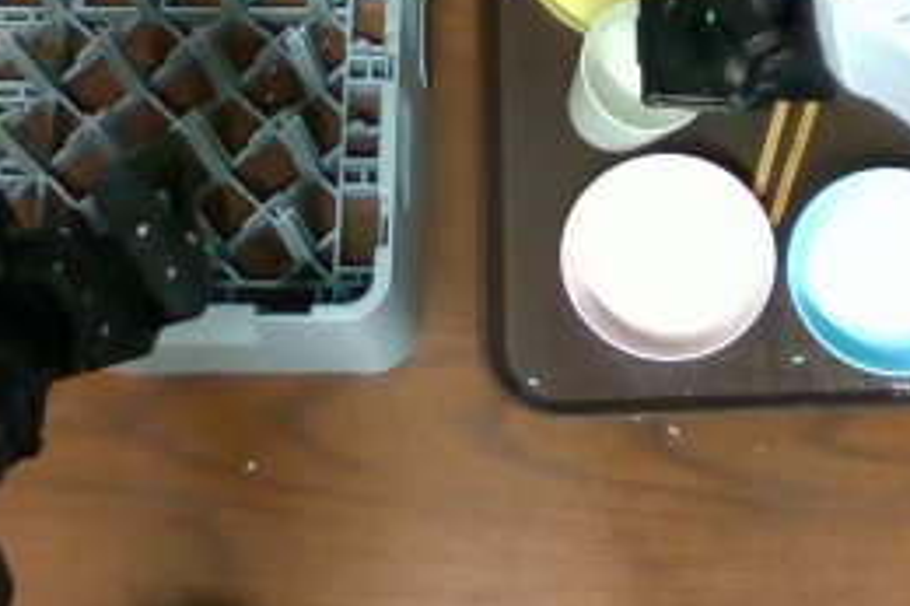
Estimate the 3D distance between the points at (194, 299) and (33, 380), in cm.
6.9
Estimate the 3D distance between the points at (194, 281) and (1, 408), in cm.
8.9
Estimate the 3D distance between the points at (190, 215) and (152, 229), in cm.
5.2
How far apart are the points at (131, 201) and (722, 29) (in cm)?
30.6
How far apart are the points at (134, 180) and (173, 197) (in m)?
0.060
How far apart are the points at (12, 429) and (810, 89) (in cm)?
43.6
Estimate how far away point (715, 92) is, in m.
0.812
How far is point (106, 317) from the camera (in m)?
0.588
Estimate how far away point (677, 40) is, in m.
0.810
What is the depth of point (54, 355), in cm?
57.8
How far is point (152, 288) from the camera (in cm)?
60.5
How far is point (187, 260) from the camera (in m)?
0.603
